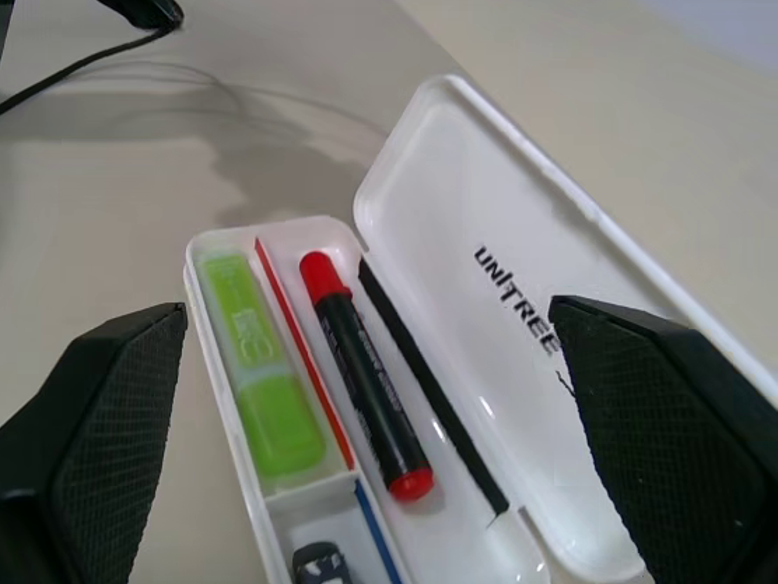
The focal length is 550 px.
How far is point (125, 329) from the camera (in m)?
0.079
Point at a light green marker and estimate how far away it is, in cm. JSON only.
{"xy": [255, 373], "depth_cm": 22.6}
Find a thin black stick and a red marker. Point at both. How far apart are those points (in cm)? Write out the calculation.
Thin black stick: at (430, 384), depth: about 24.4 cm
Red marker: at (364, 373), depth: about 23.4 cm
Gap in the image plane: about 3.1 cm
Depth gap = 24.4 - 23.4 = 1.0 cm
Distance = sqrt(gap in the image plane^2 + depth gap^2) = sqrt(3.1^2 + 1.0^2) = 3.3 cm
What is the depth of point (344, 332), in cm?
24.9
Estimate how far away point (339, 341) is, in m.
0.248
